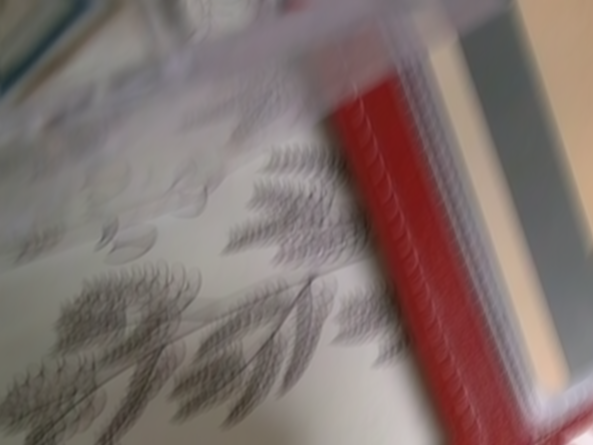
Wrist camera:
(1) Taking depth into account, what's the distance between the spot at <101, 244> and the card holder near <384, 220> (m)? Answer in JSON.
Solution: {"value_m": 0.041}
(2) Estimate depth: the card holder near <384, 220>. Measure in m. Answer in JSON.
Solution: {"value_m": 0.102}
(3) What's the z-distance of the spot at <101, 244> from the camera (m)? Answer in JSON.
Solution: {"value_m": 0.096}
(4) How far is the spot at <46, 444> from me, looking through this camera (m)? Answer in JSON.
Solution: {"value_m": 0.092}
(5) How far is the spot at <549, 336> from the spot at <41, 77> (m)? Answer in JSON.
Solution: {"value_m": 0.083}
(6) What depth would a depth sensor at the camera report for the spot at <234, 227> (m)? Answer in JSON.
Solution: {"value_m": 0.101}
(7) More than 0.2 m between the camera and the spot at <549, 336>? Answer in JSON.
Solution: {"value": false}
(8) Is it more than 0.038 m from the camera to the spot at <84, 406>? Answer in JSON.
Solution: {"value": true}
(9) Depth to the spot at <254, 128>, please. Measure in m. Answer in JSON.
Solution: {"value_m": 0.099}
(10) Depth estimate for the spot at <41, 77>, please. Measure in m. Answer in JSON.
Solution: {"value_m": 0.088}
